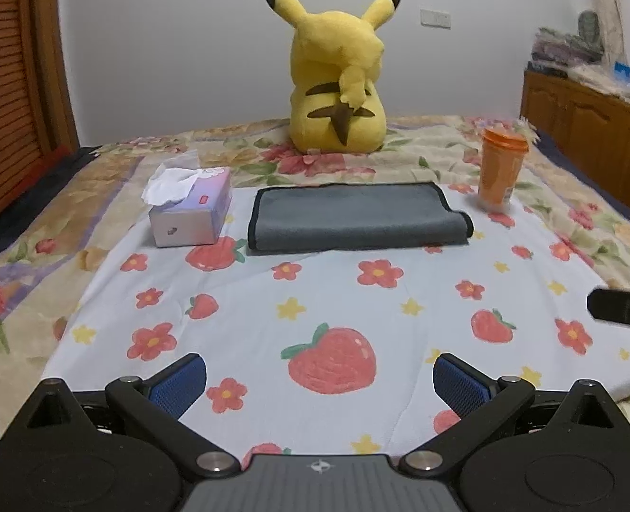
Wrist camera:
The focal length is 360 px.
Of pixel (456, 270) and pixel (511, 223), the one with the larger depth is pixel (511, 223).
The white cloth at (348, 308) is at a depth of 35.8 centimetres.
Comparing the yellow plush toy at (338, 84) and the tissue box at (191, 210), the smaller distance from the camera belongs to the tissue box.
The vector from the yellow plush toy at (338, 84) to the orange cup at (502, 170) has a length of 42.2 centimetres.
